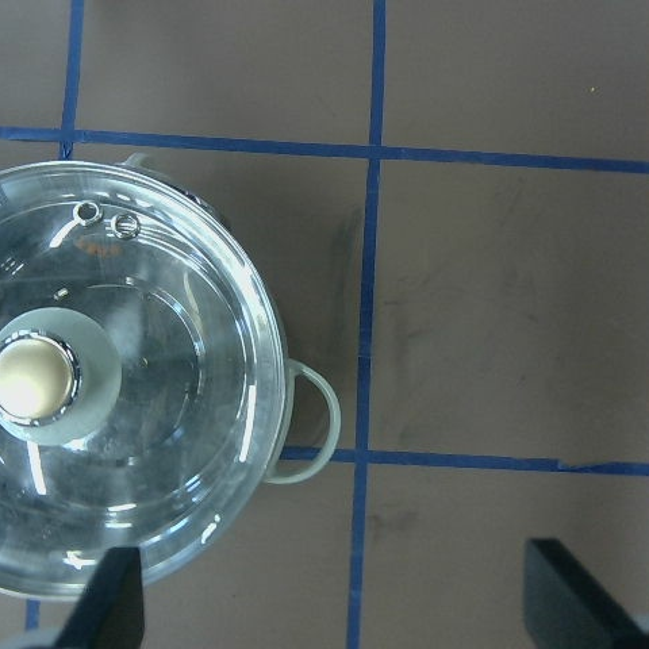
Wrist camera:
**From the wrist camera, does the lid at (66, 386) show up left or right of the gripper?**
left

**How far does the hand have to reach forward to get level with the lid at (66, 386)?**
about 5.0 inches

